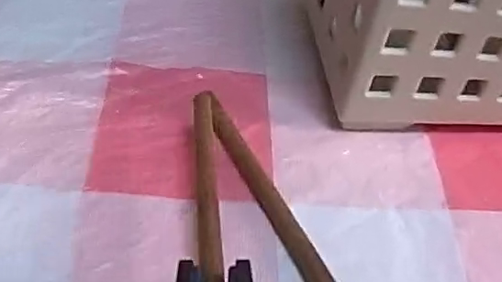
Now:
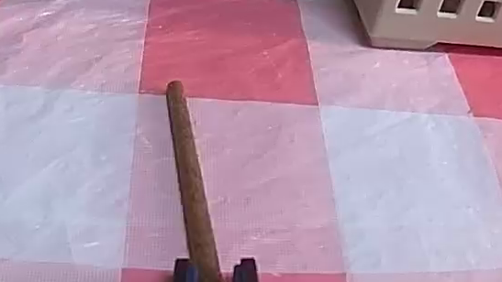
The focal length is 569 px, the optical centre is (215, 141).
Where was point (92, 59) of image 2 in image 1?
[41, 149]
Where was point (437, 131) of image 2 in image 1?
[405, 229]
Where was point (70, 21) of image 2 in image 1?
[23, 104]
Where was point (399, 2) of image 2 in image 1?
[370, 86]
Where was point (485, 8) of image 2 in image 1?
[468, 87]
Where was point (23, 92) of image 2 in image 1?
out of view
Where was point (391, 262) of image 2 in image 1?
out of view
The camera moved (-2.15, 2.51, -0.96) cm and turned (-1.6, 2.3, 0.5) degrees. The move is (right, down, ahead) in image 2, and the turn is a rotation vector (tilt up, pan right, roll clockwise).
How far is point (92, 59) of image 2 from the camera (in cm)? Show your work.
Match in image 1: (41, 149)
Lens distortion: too large to triangulate
Estimated depth ≈ 18.0 cm
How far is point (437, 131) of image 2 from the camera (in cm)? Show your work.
Match in image 1: (405, 229)
Lens distortion: too large to triangulate
Estimated depth ≈ 17.7 cm
